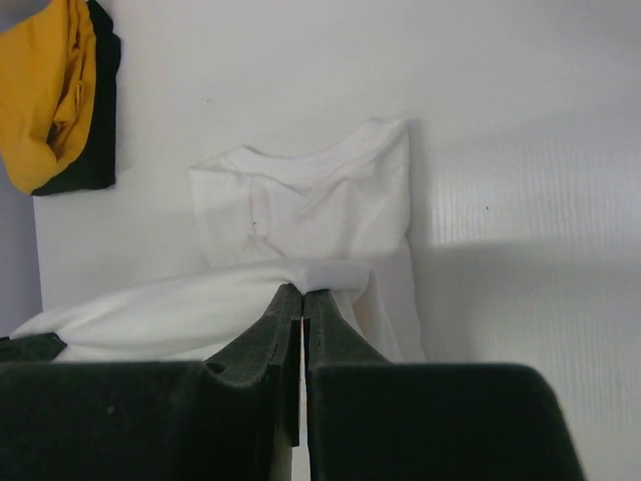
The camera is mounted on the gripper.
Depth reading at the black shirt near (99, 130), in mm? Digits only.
462
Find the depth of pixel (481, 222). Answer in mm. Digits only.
249
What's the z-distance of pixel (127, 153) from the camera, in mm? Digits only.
469
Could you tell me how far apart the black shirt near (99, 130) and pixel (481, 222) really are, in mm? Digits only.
440
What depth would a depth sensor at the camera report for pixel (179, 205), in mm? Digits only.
417
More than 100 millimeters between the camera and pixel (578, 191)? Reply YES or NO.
YES
